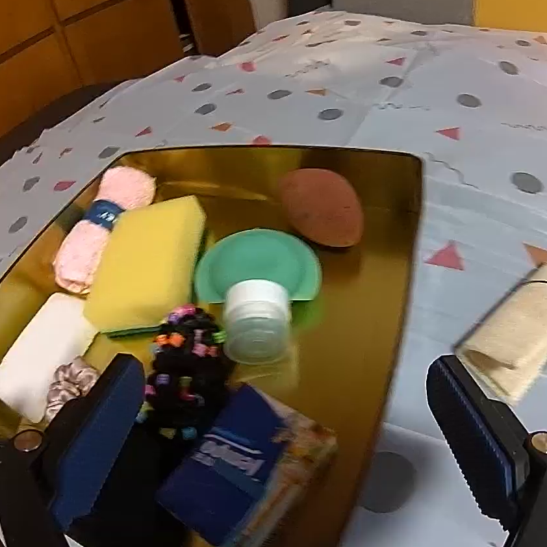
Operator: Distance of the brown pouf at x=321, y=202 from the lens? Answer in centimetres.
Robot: 25.8
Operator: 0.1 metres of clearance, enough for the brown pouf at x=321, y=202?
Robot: yes
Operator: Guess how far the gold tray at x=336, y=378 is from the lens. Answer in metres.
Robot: 0.211
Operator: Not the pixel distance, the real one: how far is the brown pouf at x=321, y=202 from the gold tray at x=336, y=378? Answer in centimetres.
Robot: 11.2
